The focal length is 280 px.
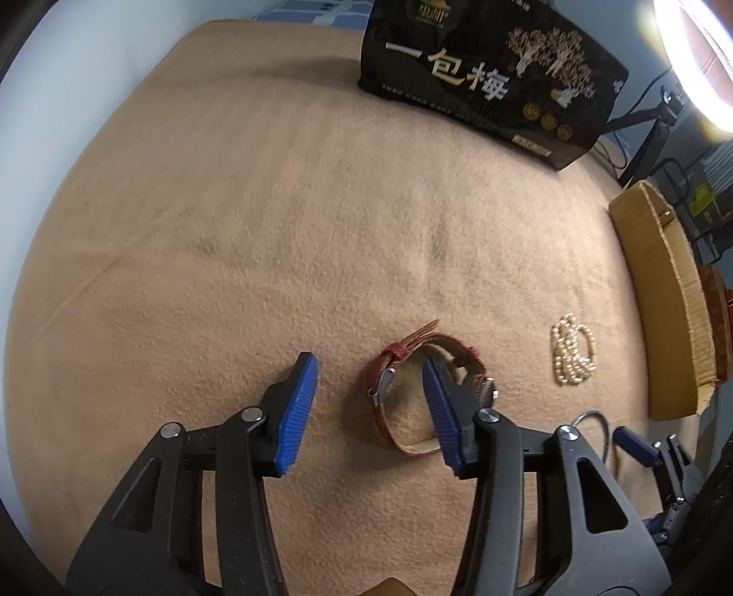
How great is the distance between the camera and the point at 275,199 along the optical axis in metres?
0.151

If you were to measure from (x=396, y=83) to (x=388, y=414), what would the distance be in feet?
0.820

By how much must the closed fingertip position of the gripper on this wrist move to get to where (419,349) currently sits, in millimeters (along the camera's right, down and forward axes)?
(26, -5, 8)

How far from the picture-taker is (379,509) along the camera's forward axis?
0.351ft

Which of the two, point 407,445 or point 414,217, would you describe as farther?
point 414,217

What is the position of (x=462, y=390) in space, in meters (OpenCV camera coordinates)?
(0.032, 0.034, 0.088)

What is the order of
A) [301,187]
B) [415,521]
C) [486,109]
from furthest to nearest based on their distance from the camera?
[486,109] > [301,187] > [415,521]

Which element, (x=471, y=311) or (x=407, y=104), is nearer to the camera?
(x=471, y=311)

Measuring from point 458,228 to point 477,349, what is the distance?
0.249 feet

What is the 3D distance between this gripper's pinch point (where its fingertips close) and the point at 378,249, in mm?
61

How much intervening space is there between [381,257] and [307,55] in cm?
25.4

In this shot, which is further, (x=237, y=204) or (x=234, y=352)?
(x=237, y=204)

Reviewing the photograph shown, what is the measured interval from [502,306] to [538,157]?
0.610 feet

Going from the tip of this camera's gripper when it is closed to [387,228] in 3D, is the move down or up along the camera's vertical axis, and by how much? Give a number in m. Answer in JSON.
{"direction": "up", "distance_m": 0.070}

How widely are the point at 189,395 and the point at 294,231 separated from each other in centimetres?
10.1

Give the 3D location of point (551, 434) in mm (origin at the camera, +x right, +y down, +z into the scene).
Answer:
(58, 46, 67)

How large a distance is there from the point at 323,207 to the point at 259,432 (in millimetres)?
123

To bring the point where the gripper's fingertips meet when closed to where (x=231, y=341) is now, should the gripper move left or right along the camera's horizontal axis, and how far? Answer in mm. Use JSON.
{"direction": "left", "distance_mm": 64}

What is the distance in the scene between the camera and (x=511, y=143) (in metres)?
0.222

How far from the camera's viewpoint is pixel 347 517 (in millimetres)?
103

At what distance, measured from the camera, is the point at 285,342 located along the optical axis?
0.127 m

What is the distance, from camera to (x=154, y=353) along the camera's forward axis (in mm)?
109

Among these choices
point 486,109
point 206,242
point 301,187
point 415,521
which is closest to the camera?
point 415,521

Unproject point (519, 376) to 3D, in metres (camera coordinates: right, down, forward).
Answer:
(0.090, 0.051, 0.144)

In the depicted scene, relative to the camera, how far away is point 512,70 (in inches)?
6.35

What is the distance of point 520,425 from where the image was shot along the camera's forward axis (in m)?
0.134

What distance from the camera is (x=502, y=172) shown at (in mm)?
204
